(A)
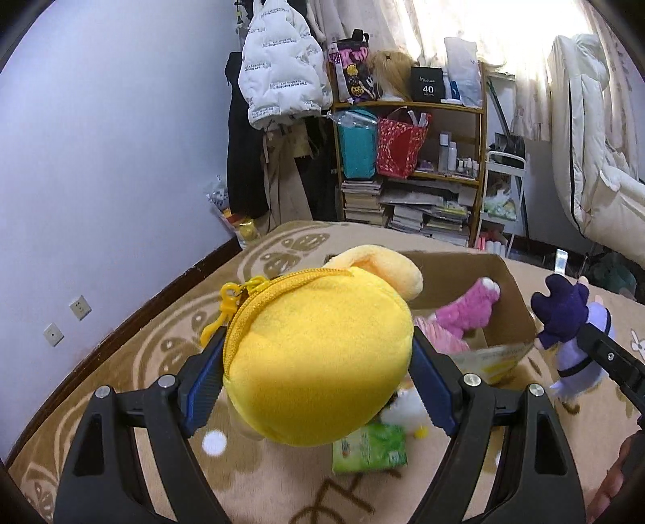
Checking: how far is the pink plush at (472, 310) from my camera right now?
~26.1 cm.
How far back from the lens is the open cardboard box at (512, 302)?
~23.7 cm.
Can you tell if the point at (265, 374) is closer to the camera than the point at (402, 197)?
Yes.
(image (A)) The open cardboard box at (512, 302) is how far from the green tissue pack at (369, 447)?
~23.7 cm.
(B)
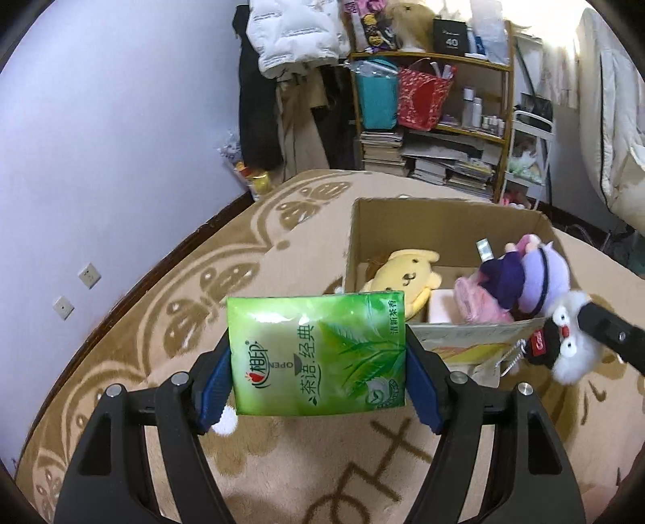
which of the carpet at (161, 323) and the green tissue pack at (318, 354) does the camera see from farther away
The carpet.
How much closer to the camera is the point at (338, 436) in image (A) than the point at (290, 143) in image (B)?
100.3 cm.
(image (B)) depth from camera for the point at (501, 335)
~15.8 cm.
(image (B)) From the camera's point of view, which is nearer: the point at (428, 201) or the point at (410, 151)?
The point at (428, 201).
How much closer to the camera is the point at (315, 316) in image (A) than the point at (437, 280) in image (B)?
17.0 cm.
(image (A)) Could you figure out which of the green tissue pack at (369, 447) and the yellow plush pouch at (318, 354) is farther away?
The green tissue pack.
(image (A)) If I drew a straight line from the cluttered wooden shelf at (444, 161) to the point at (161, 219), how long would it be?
~137.3 cm.
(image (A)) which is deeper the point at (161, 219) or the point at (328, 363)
The point at (161, 219).
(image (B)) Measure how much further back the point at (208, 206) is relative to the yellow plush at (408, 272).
~92.7 cm.
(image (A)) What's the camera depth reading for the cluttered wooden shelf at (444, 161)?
~99.5 cm.
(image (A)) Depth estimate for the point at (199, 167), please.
~110.7 cm.
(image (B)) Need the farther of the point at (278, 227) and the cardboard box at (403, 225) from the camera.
The point at (278, 227).
